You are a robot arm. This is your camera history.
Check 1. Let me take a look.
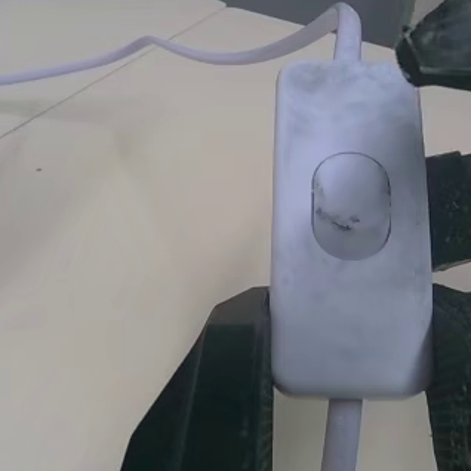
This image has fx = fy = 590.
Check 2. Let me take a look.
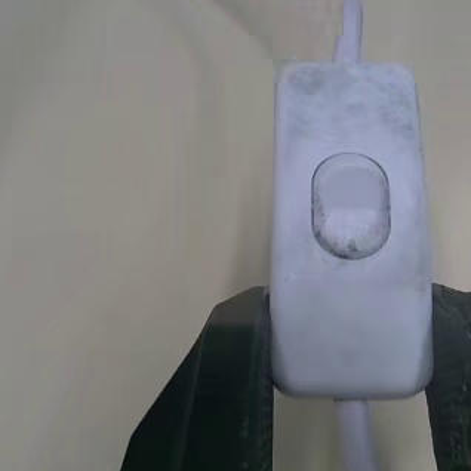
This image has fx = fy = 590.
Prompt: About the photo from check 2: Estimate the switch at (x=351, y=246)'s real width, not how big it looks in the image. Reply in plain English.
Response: 0.011 metres, roughly.

